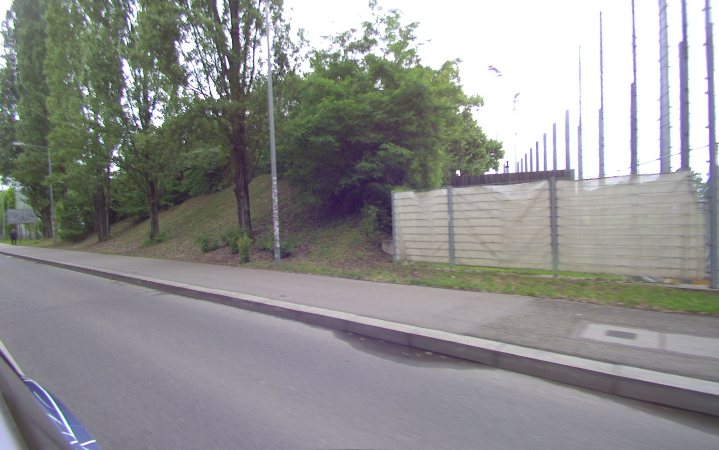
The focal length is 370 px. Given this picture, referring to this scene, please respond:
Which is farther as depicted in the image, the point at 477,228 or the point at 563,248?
the point at 477,228

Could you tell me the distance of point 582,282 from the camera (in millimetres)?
7473

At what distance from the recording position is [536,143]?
23.1m

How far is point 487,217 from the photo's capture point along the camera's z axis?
30.3 ft

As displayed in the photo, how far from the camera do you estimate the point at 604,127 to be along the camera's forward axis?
11434 mm

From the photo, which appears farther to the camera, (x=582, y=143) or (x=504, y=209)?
(x=582, y=143)

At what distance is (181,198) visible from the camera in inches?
1201

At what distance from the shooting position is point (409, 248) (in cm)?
1077

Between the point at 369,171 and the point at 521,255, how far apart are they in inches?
270

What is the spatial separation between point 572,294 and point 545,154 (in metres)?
16.6

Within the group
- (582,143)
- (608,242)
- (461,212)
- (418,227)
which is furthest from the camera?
(582,143)

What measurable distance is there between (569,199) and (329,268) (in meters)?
6.15

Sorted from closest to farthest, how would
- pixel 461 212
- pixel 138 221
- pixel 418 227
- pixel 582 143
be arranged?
pixel 461 212 < pixel 418 227 < pixel 582 143 < pixel 138 221

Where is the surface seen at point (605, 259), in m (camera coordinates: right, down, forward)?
(5.20, 0.72, 7.72)

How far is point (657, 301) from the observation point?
5636mm

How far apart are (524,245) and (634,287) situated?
2.42 meters

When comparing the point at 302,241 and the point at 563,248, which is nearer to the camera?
the point at 563,248

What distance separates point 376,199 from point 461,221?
5725mm

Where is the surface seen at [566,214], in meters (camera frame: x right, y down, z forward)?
(4.65, -0.19, 8.17)

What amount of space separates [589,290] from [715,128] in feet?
11.4

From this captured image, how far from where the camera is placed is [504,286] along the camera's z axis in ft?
23.5

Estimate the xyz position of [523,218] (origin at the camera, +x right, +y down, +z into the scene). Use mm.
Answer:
(3987, -131, 8791)

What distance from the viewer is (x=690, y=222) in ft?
22.5
